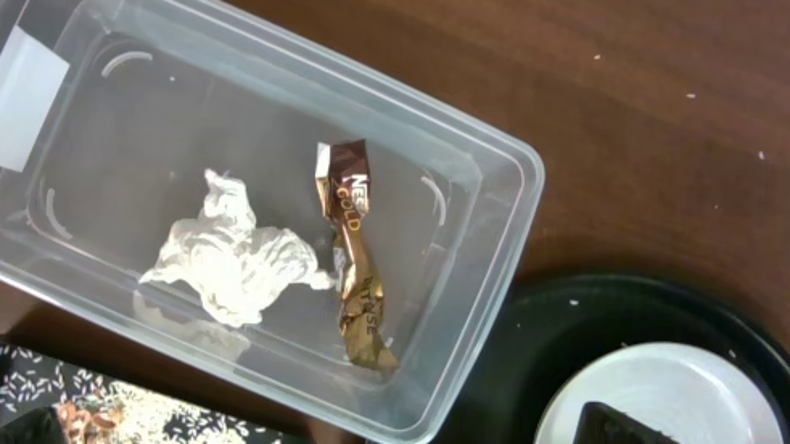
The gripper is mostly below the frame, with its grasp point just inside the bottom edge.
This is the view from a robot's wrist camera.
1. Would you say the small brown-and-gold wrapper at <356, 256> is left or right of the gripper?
right
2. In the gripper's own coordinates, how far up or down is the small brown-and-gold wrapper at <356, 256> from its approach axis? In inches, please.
down by 3.5
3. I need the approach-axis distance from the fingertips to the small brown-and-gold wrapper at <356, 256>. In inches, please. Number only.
9.8
